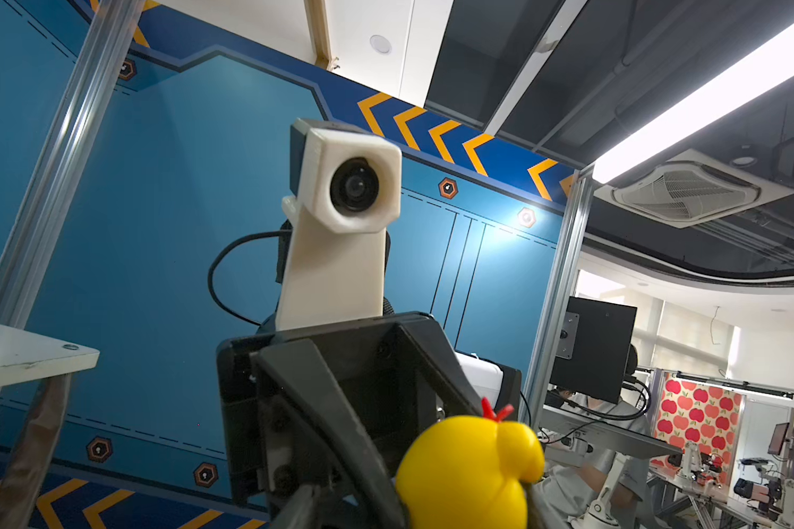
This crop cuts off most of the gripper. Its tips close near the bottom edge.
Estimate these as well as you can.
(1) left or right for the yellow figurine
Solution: right
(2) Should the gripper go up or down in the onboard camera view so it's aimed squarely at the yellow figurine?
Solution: up
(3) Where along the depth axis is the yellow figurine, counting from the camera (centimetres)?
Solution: 8.1 centimetres
